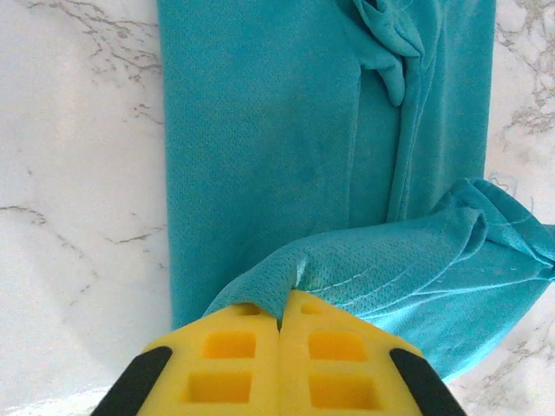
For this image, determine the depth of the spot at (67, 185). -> 13.2cm
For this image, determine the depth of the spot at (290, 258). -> 10.8cm
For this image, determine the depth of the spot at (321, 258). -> 11.1cm
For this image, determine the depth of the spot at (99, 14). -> 13.1cm
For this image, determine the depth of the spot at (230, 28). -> 15.2cm
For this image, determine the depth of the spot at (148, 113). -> 14.3cm
